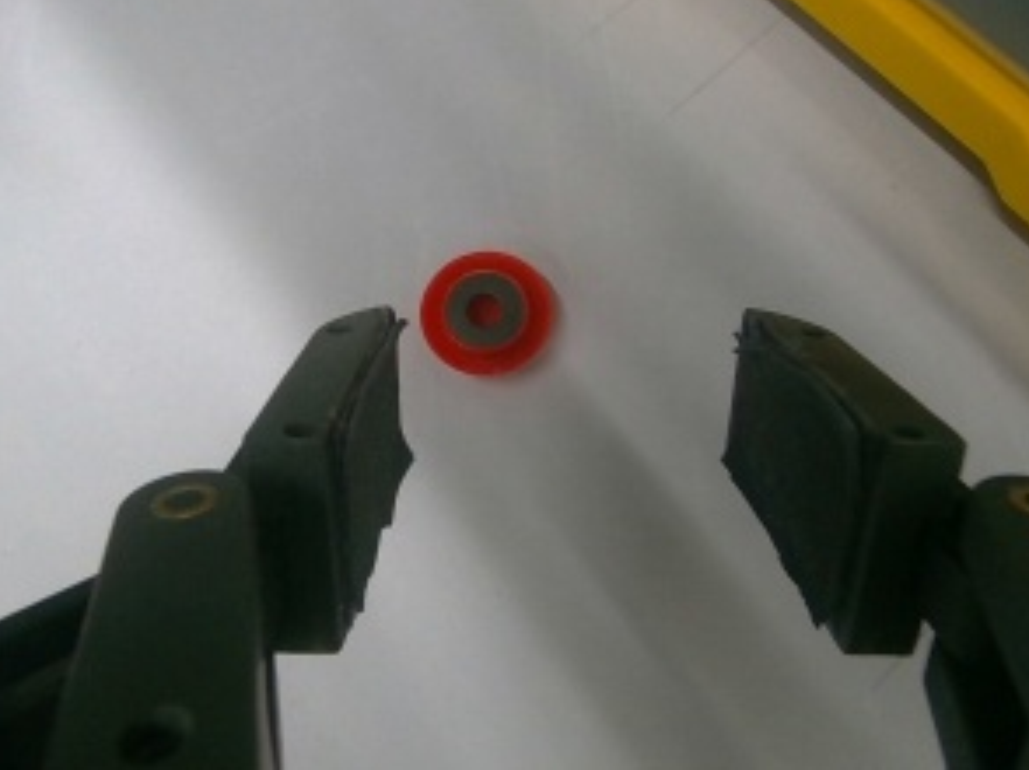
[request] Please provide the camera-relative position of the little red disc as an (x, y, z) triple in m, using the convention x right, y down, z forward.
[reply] [-0.004, -0.012, 0.171]
